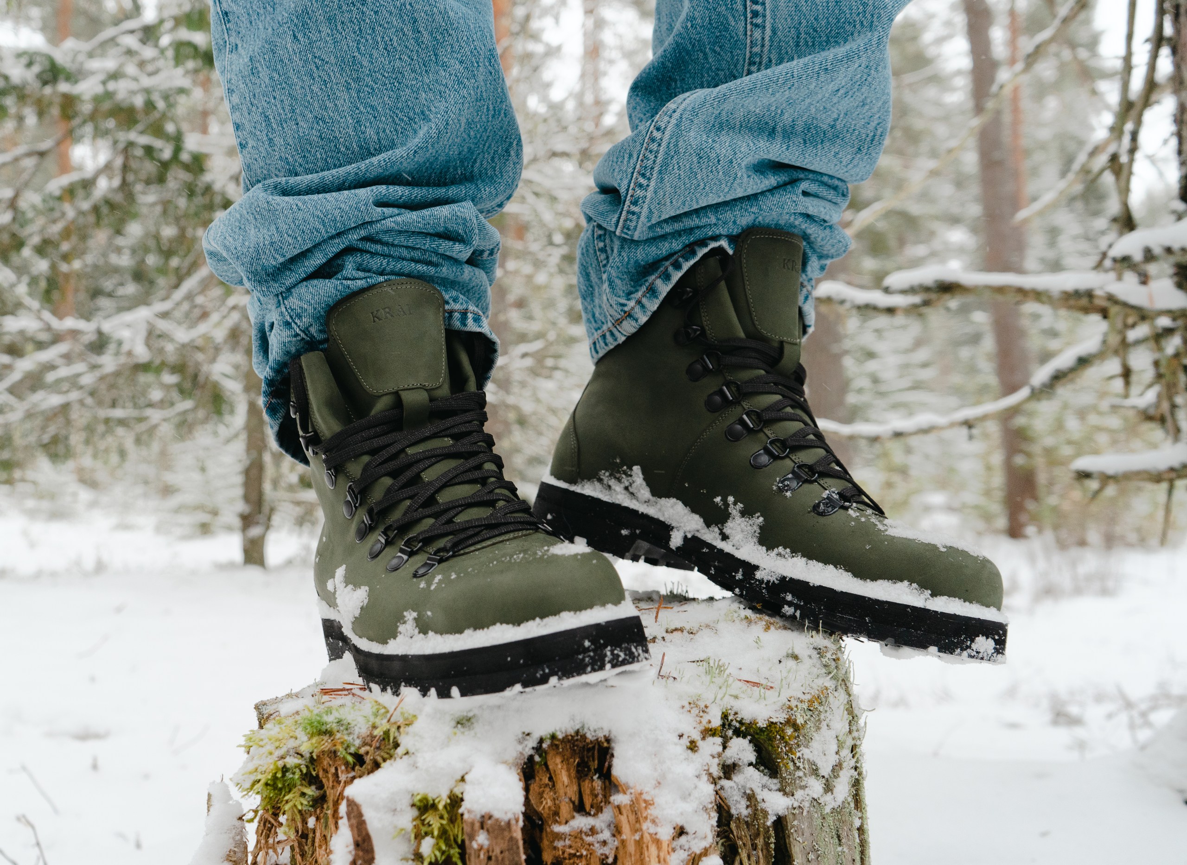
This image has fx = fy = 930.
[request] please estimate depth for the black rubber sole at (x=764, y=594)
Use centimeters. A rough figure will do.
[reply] 52 cm.
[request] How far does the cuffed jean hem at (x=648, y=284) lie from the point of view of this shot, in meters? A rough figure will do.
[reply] 0.57 m.
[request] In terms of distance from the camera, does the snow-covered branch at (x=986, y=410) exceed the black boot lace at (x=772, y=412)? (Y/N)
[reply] Y.
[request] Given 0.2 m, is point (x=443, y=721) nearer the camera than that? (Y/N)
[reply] N.
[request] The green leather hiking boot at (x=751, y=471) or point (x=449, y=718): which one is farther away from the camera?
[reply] The green leather hiking boot at (x=751, y=471).
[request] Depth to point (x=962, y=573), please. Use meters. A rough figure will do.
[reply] 0.47 m.
